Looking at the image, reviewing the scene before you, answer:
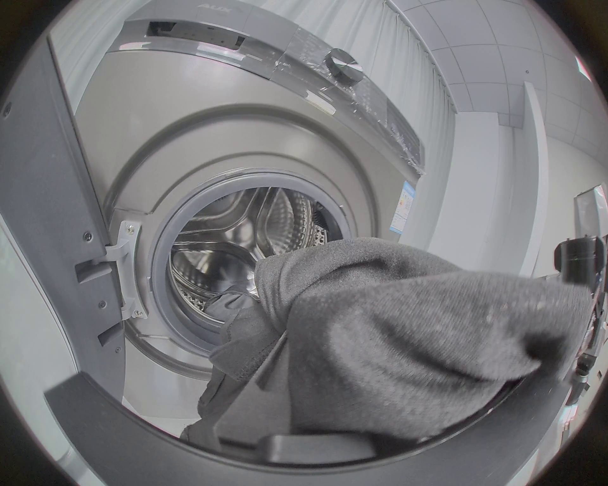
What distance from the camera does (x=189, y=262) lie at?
435 millimetres

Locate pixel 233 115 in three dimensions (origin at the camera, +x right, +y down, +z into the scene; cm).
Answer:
(-7.5, -13.5, 14.0)

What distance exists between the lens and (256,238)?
49.2 centimetres

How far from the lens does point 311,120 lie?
175 mm

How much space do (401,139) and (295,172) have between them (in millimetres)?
224

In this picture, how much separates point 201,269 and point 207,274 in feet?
0.096

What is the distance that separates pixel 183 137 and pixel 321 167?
0.562 ft

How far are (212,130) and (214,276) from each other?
469mm

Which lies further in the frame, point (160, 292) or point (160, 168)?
point (160, 292)

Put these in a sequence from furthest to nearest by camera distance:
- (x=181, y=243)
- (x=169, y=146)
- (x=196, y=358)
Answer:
(x=181, y=243)
(x=196, y=358)
(x=169, y=146)

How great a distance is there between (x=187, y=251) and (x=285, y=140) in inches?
17.01

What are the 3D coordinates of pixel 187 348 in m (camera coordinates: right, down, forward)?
(-0.181, 0.167, 0.195)

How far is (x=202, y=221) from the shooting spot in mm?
406

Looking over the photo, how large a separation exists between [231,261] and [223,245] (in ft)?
0.239

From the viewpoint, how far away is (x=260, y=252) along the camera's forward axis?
0.516 m

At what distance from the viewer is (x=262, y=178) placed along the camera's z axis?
177 millimetres

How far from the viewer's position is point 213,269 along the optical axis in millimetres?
487

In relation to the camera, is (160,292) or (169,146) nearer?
(169,146)

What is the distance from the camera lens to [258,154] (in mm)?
172

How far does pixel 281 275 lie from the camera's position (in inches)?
4.38

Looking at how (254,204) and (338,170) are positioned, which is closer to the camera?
(338,170)

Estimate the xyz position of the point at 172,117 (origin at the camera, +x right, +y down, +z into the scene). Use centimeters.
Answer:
(-12.7, -12.1, 10.7)

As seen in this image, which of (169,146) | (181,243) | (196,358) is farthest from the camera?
(181,243)
